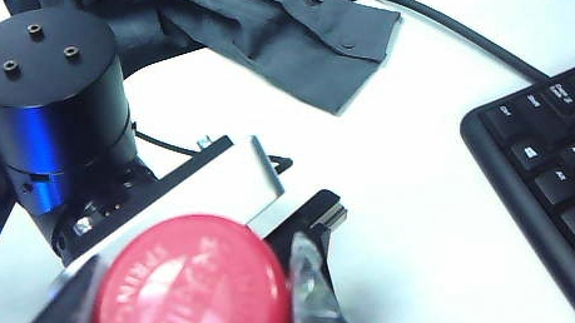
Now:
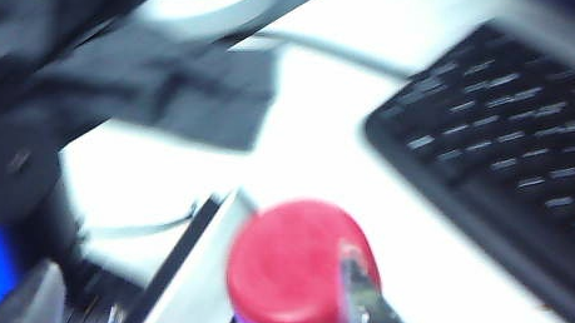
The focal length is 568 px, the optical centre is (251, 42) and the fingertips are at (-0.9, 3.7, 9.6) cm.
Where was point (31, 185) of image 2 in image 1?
[75, 77]
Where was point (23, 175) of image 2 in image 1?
[71, 67]
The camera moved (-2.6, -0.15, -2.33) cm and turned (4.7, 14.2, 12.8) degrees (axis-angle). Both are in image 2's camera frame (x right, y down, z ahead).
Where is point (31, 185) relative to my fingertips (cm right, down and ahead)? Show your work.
Same point in image 1: (75, 77)
Lens distortion: small
Without the rotation = (75, 77) rotated by (-4.7, -14.2, -12.8) degrees = (-78, 191)
Disparity in x = -78 - 31 = -109 px
Pixels from centre = -78 - 251 = -329 px
Depth = (focal length · move right - pixels from centre · move ahead) / disparity = (568 · (-2.6) - (-329) · (-2.33)) / (-109) = (-1476.8 - 766.57) / (-109) = -2243.37 / (-109) = 20.6 cm
Right of the camera = (x - centre x) · depth / focal length = (31 - 251) · 20.6 / 568 = -8.0 cm
Down from the camera = (y - centre y) · depth / focal length = (185 - 42) · 20.6 / 568 = 5.2 cm
Offset = (right, down, depth) - fingertips = (-8.0, 5.2, 20.6) - (-0.9, 3.7, 9.6) = (-7.1, 1.5, 11.0) cm
Would closing now pinch that exact spot? no
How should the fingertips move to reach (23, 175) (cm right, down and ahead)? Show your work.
Same point in image 1: (71, 67)
Lens distortion: small
Without the rotation = (71, 67) rotated by (-4.7, -14.2, -12.8) degrees = (-85, 181)
Disparity in x = -85 - 23 = -108 px
Pixels from centre = -85 - 251 = -336 px
Depth = (focal length · move right - pixels from centre · move ahead) / disparity = (568 · (-2.6) - (-336) · (-2.33)) / (-108) = (-1476.8 - 782.88) / (-108) = -2259.68 / (-108) = 20.9 cm
Right of the camera = (x - centre x) · depth / focal length = (23 - 251) · 20.9 / 568 = -8.4 cm
Down from the camera = (y - centre y) · depth / focal length = (175 - 42) · 20.9 / 568 = 4.9 cm
Offset = (right, down, depth) - fingertips = (-8.4, 4.9, 20.9) - (-0.9, 3.7, 9.6) = (-7.5, 1.2, 11.3) cm
Would closing now pinch that exact spot? no
